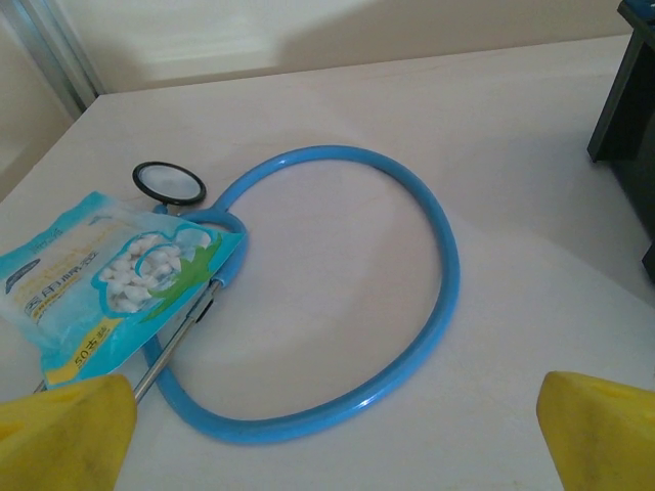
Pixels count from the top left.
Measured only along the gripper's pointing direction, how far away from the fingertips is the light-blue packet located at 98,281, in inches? I'd say 3.4 inches.
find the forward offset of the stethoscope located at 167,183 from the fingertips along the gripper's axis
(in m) Approx. 0.186 meters.
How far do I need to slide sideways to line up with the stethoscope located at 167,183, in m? Around 0.109 meters to the left.
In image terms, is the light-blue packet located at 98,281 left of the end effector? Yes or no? Yes.
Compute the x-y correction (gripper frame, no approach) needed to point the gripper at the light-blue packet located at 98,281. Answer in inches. It's 4.2 inches to the left and 0.9 inches down in the gripper's frame.
